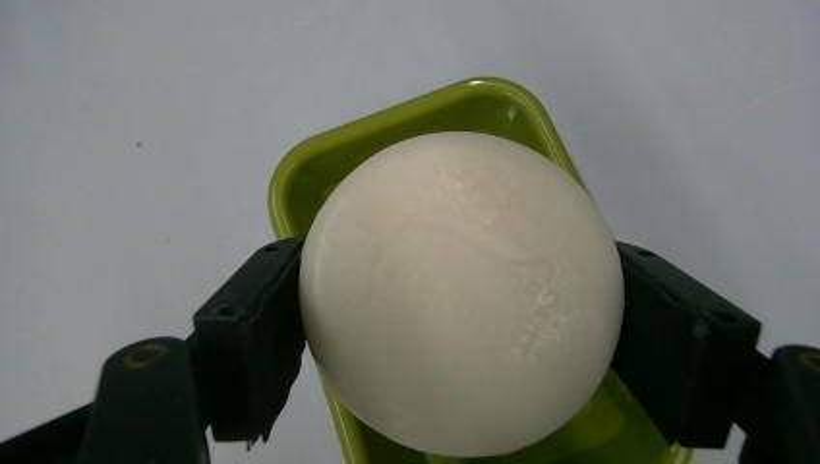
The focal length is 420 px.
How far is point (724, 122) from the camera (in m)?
0.165
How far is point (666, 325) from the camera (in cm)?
7.1
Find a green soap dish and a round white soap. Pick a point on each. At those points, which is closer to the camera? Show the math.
Green soap dish: at (486, 105), depth ≈ 13.8 cm
Round white soap: at (463, 281), depth ≈ 6.6 cm
Comparison: 6.6 < 13.8
Closer to the camera: round white soap
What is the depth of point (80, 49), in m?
0.195
